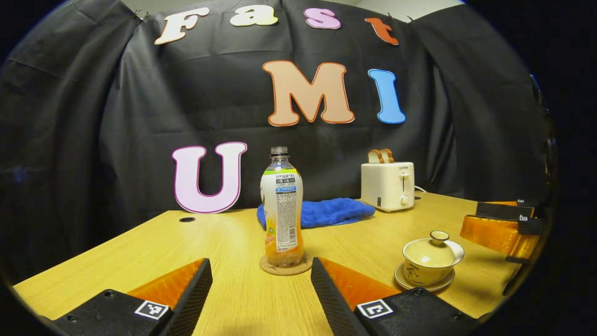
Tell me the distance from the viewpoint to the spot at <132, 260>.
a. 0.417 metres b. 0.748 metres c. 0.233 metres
c
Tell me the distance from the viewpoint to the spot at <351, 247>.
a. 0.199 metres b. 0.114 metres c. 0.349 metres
c
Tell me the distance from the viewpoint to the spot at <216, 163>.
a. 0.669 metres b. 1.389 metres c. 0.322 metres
a
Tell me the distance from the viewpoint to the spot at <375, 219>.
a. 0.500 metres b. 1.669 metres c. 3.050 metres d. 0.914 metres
a
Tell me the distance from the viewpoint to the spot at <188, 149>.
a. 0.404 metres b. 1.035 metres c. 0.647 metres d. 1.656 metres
c
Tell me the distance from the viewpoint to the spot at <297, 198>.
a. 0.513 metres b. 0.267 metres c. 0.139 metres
b
